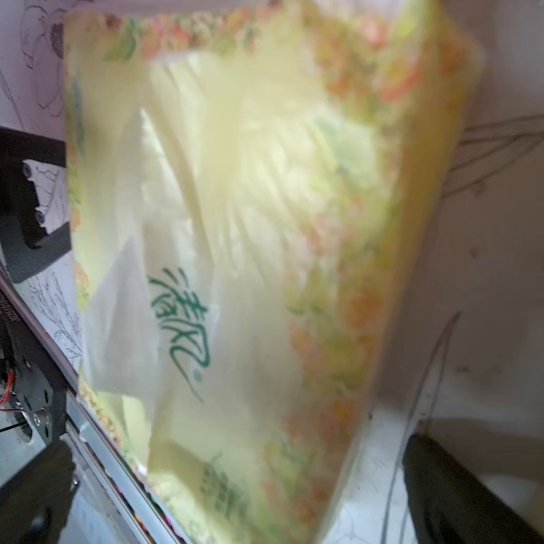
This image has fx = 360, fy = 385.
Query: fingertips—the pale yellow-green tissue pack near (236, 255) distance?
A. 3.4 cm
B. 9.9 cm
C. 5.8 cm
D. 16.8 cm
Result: C
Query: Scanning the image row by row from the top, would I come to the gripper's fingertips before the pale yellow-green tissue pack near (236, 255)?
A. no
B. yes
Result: A
